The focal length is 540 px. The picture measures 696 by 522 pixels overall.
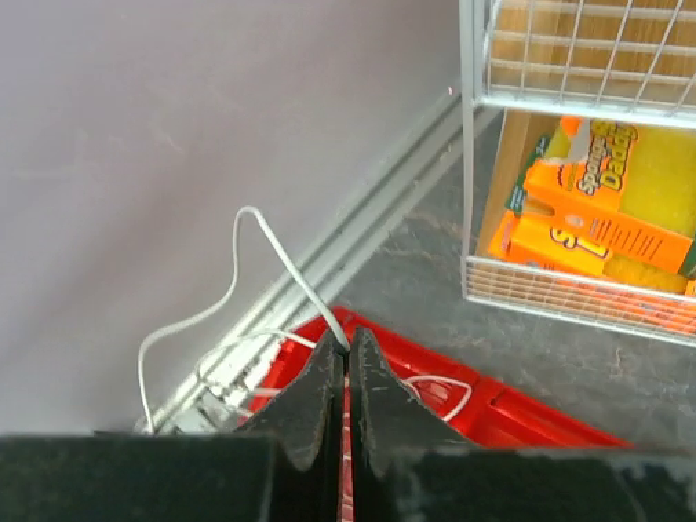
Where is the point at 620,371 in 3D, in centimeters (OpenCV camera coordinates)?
(19.4, 7.8, 37.7)

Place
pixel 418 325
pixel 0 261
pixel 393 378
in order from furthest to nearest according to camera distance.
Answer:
pixel 418 325, pixel 0 261, pixel 393 378

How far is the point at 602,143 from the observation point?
33.7 centimetres

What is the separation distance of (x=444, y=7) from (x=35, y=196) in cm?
35.4

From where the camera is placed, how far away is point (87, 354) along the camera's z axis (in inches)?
15.19

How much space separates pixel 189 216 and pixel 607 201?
0.899 feet

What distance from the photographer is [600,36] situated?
0.19 meters

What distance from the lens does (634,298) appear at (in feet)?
1.12

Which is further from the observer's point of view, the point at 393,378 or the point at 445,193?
the point at 445,193

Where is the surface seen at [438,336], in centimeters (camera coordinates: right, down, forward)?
(7.0, 5.9, 41.5)

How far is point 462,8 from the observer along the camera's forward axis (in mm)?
165

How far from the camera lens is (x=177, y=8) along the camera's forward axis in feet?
0.94

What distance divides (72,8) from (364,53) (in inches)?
8.88

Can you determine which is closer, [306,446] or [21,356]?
[306,446]

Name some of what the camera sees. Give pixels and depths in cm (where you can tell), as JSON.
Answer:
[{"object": "red bin", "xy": [527, 411], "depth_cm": 34.4}, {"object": "thin white cable", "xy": [290, 266]}]

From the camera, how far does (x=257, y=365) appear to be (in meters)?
0.46

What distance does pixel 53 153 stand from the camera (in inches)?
11.06

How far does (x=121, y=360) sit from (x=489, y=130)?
362 millimetres
